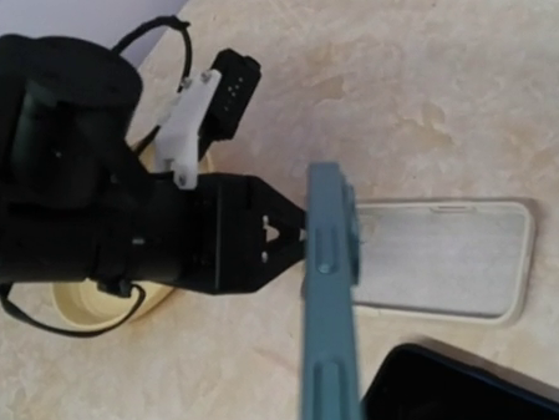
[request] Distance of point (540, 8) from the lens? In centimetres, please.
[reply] 43.2
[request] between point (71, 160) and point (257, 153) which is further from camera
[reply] point (257, 153)
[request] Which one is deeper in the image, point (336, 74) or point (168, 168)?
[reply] point (336, 74)
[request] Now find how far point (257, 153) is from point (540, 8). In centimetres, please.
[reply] 25.7
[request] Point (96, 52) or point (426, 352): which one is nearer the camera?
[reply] point (96, 52)
